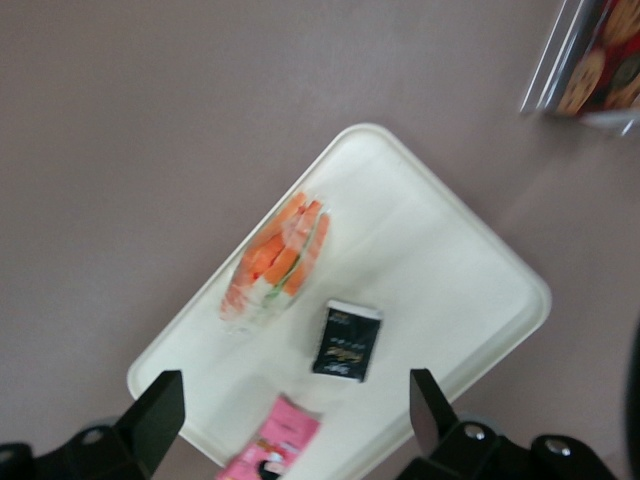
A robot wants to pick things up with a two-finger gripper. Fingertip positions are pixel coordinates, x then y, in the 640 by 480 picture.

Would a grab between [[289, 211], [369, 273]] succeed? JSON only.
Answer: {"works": false, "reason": "slips"}

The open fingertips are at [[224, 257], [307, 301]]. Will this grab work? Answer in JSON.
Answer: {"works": true}

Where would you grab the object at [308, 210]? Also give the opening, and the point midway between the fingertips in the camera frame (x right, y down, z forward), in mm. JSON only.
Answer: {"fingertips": [[218, 261], [325, 279]], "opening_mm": 88, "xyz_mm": [-43, 24, 313]}

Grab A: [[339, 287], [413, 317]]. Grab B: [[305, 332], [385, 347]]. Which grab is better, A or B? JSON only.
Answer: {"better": "B", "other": "slips"}

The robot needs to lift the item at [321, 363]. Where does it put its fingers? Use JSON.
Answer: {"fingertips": [[310, 327], [382, 345]]}

